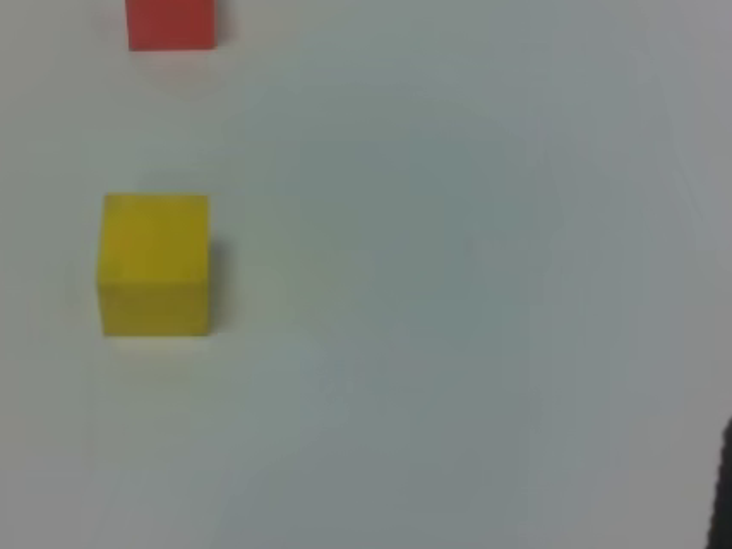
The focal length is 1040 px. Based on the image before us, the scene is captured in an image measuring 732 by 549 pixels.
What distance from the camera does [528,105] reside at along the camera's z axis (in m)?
0.504

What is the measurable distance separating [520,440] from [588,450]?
0.025m

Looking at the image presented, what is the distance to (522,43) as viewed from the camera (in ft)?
1.738

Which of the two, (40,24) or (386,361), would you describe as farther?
(40,24)

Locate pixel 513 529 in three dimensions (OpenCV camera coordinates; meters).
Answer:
(0.051, 0.089, 0.378)

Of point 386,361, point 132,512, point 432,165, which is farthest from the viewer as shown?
point 432,165

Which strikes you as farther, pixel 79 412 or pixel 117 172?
pixel 117 172

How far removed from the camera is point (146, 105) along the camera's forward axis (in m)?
0.476

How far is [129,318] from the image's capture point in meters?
0.393

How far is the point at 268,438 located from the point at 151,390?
4.8cm

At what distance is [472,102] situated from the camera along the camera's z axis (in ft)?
1.644

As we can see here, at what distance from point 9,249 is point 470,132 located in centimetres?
21.4

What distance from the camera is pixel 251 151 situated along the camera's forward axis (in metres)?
0.467

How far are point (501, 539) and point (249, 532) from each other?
8.8 cm

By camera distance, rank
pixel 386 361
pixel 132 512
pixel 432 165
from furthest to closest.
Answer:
pixel 432 165
pixel 386 361
pixel 132 512

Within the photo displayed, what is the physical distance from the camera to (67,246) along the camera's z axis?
424 mm

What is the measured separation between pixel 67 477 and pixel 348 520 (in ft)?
0.328

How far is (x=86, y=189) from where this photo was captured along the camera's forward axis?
0.443 meters

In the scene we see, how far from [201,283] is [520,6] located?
0.858 ft

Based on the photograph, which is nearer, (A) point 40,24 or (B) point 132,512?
(B) point 132,512

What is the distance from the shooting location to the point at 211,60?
0.497 metres

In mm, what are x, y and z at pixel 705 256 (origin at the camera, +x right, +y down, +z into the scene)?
(145, -8, 462)

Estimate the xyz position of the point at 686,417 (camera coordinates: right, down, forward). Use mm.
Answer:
(122, 54, 413)
